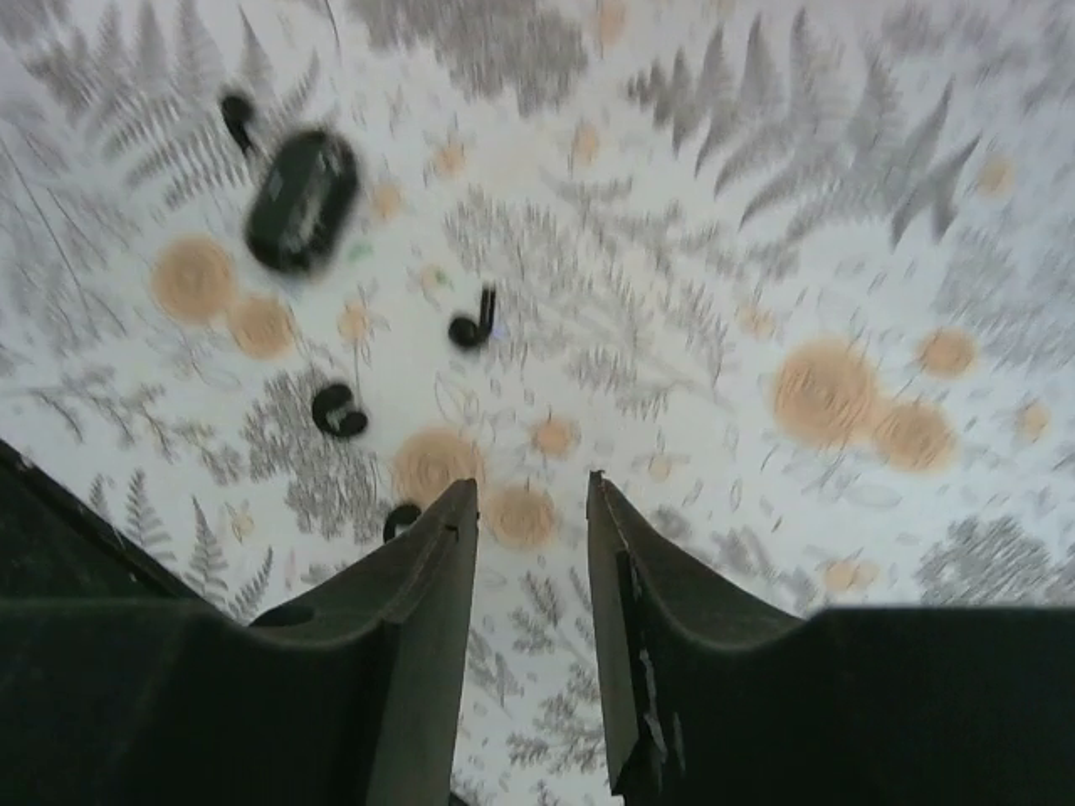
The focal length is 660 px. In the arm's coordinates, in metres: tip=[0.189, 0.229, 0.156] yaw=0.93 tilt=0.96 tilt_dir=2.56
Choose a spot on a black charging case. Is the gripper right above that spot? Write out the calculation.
Black charging case: pixel (296, 219)
Spot straight below the gripper: (561, 481)
Error right in the picture ≈ -0.111 m
Error up in the picture ≈ 0.111 m
Picture right, in the arm's axes = (cos(yaw), sin(yaw)) = (cos(0.93), sin(0.93)) = (0.598, 0.802)
Picture up, in the arm's axes = (-sin(yaw), cos(yaw)) = (-0.802, 0.598)
Move = error right · picture right + error up · picture up = -0.111 · (0.598, 0.802) + 0.111 · (-0.802, 0.598) = (-0.155, -0.023) m
Goal = tip + move = (0.189, 0.229) + (-0.155, -0.023) = (0.034, 0.206) m
Distance to move = √((-0.155)² + (-0.023)²) = 0.157 m
Lined up (within 0.02 m)? 0.157 ≥ 0.02, so no
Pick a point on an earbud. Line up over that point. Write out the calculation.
Earbud: pixel (338, 418)
Spot straight below the gripper: (561, 481)
Error right in the picture ≈ -0.099 m
Error up in the picture ≈ 0.027 m
Picture right, in the arm's axes = (cos(yaw), sin(yaw)) = (cos(0.93), sin(0.93)) = (0.598, 0.802)
Picture up, in the arm's axes = (-sin(yaw), cos(yaw)) = (-0.802, 0.598)
Move = error right · picture right + error up · picture up = -0.099 · (0.598, 0.802) + 0.027 · (-0.802, 0.598) = (-0.081, -0.063) m
Goal = tip + move = (0.189, 0.229) + (-0.081, -0.063) = (0.108, 0.166) m
Distance to move = √((-0.081)² + (-0.063)²) = 0.103 m
Lined up to begin with (within 0.02 m)? 0.103 ≥ 0.02, so no
